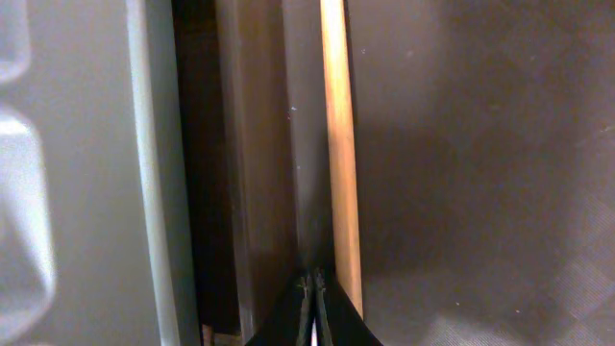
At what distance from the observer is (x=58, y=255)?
0.055m

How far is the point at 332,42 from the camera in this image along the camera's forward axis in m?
0.085

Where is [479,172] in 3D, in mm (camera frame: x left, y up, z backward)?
(-45, 0, -82)

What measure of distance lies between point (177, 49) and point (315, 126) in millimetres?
51

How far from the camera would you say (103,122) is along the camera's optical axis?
0.209 feet

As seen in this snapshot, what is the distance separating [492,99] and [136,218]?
91 millimetres

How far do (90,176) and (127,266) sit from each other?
0.021 m

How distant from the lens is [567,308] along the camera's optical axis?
3.08 inches

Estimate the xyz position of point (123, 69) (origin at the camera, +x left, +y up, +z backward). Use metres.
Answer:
(0.041, 0.023, -0.068)

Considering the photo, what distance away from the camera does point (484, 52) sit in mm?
79

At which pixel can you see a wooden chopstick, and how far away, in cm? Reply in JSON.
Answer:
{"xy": [336, 144], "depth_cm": 8.6}

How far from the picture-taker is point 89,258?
60 mm

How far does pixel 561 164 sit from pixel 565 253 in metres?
0.022

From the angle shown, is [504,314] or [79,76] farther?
[504,314]

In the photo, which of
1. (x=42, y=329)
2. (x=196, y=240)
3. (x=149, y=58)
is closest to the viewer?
(x=42, y=329)

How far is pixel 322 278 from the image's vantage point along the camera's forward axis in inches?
3.29

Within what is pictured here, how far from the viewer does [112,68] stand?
0.066 metres

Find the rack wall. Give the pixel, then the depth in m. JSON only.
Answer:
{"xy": [77, 192], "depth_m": 0.059}
